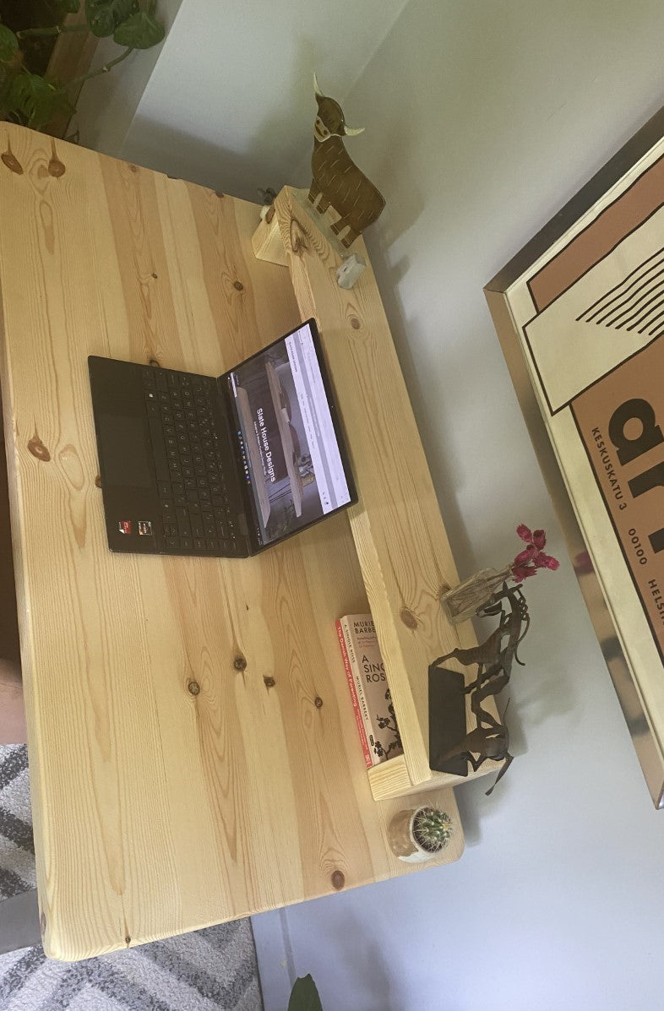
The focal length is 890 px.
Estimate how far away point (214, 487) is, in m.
1.248
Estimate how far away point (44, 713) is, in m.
1.040
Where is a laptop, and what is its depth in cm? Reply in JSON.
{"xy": [220, 451], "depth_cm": 128.3}
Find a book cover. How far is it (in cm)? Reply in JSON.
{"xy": [369, 687], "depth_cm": 123.4}
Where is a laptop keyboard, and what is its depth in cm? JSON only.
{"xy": [189, 462], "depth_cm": 124.8}
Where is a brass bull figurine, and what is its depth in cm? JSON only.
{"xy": [340, 173], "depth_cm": 133.6}
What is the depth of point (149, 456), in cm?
121.3
